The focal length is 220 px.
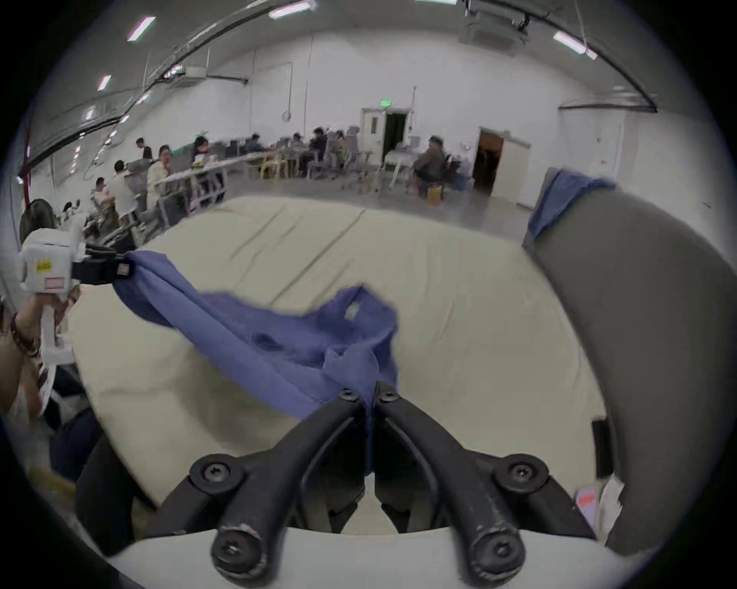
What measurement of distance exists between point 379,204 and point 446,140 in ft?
13.859

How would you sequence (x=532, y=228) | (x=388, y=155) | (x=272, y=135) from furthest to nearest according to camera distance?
(x=272, y=135)
(x=388, y=155)
(x=532, y=228)

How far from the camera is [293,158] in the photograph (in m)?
4.372

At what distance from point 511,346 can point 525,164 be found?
23.816ft

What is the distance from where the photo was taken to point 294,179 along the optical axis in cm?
444.4

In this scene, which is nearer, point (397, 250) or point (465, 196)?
point (397, 250)

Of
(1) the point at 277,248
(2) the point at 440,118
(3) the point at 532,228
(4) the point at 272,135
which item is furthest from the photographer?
(4) the point at 272,135

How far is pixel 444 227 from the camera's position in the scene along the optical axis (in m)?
1.073

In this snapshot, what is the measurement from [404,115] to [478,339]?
698.2 cm

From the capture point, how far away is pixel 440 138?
10.918ft

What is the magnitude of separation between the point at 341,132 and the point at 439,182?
2899mm

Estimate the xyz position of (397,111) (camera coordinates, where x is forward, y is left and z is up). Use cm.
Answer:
(486.6, -85.0, 537.9)

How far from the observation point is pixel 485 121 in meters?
4.328

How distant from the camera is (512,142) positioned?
4.419 m

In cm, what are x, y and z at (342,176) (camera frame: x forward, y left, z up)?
(470.3, 61.6, 283.4)

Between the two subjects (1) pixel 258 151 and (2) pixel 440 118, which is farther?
(2) pixel 440 118

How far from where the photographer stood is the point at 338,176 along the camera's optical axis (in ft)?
15.296

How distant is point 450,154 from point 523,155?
3.596 metres

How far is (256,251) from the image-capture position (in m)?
0.713

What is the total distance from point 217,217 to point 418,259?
1.095 metres

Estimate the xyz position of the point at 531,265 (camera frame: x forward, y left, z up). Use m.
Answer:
(0.857, -0.788, 0.143)

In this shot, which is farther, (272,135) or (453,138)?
(272,135)

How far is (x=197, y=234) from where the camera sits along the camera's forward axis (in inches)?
32.57
